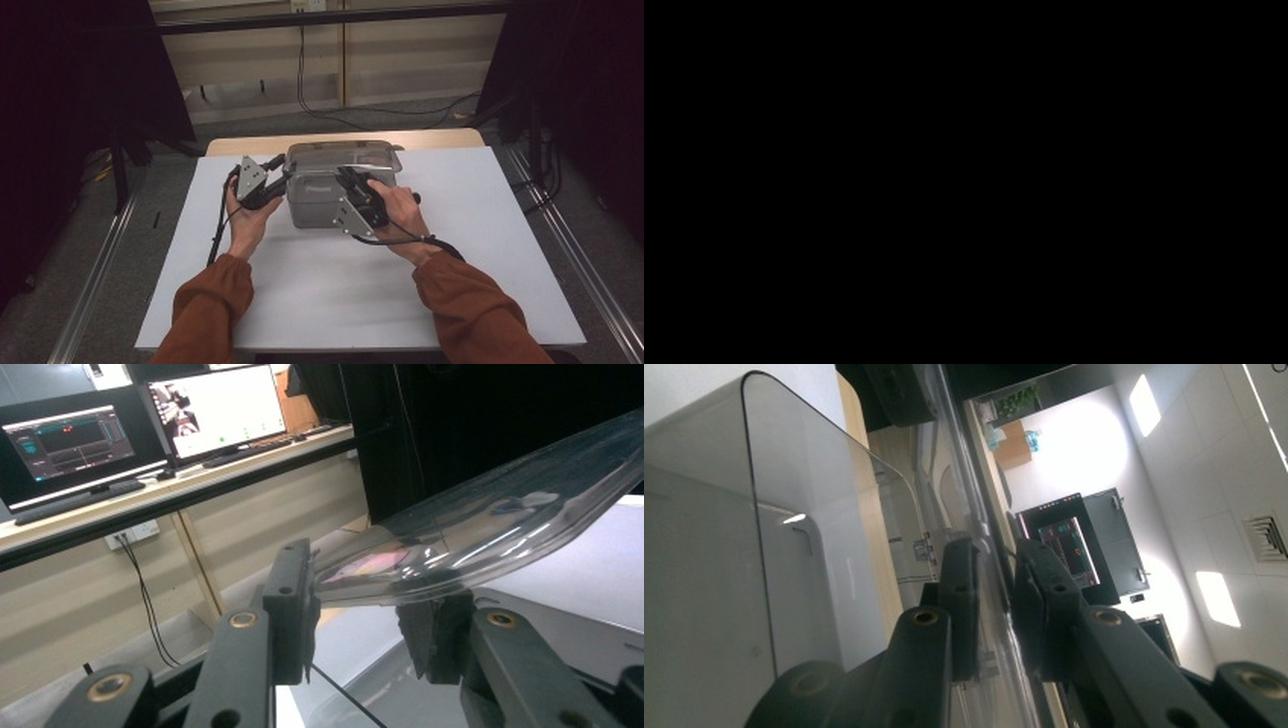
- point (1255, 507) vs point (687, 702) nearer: point (687, 702)
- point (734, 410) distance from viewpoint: 0.13 metres
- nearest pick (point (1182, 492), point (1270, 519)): point (1270, 519)
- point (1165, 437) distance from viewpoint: 3.31 metres
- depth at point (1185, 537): 3.52 metres
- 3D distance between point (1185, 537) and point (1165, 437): 1.09 metres
